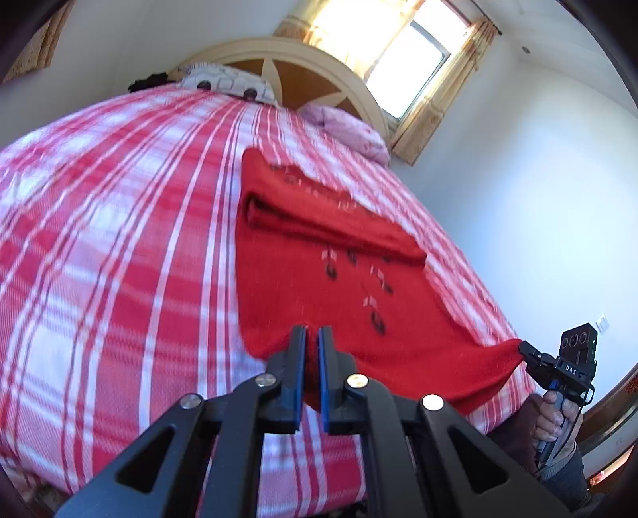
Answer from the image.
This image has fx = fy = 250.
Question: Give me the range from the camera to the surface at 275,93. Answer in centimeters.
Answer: 139.6 cm or so.

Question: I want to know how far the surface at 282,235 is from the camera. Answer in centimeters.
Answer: Looks like 31.6 cm.

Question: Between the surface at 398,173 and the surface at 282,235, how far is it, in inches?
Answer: My estimate is 81.4 in.

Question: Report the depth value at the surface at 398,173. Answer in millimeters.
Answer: Roughly 2006 mm.

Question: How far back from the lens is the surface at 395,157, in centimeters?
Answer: Approximately 188.8 cm.

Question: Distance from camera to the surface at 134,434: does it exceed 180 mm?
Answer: nope

